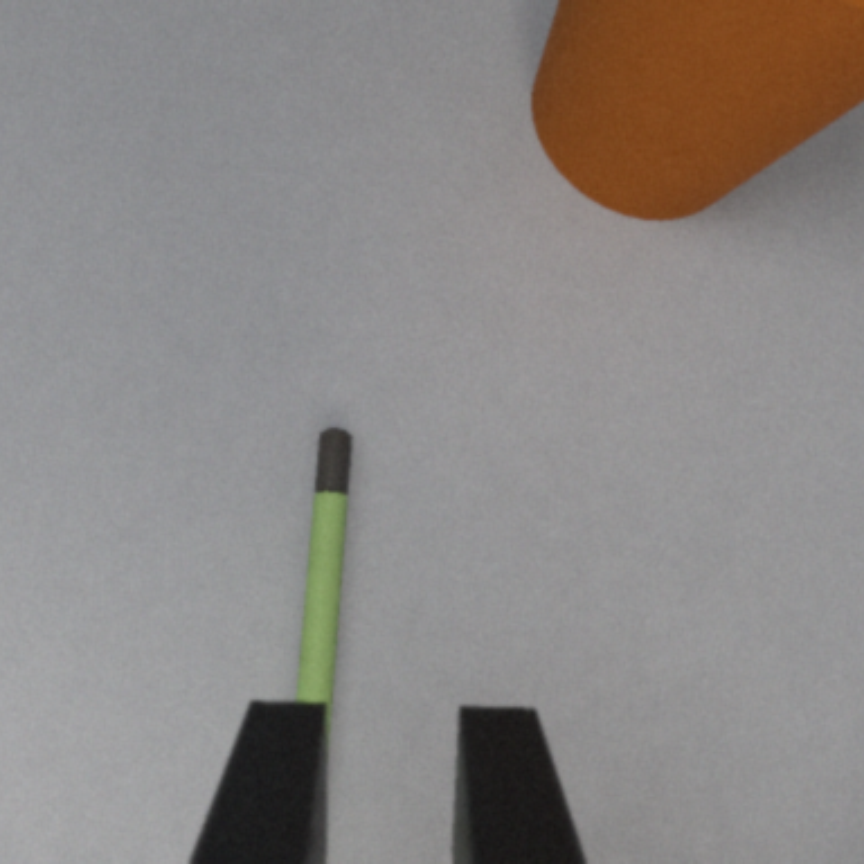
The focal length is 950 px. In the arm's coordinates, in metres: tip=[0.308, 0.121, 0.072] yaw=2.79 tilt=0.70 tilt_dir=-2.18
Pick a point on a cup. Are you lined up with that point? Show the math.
Cup: pixel (712, 88)
Spot straight below the gripper: (304, 768)
Offset right in the picture: about 0.066 m
Offset up in the picture: about 0.127 m
Picture right, in the arm's axes = (cos(yaw), sin(yaw)) = (cos(2.79), sin(2.79)) = (-0.939, 0.344)
Picture up, in the arm's axes = (-sin(yaw), cos(yaw)) = (-0.344, -0.939)
Move = offset right * picture right + offset up * picture up = 0.066 * (-0.939, 0.344) + 0.127 * (-0.344, -0.939) = (-0.106, -0.097) m
New position = tip + move = (0.308, 0.121) + (-0.106, -0.097) = (0.202, 0.024) m
Length of the move = sqrt((-0.106)^2 + (-0.097)^2) = 0.144 m
Lined up (within 0.02 m)? 0.144 >= 0.02, so no
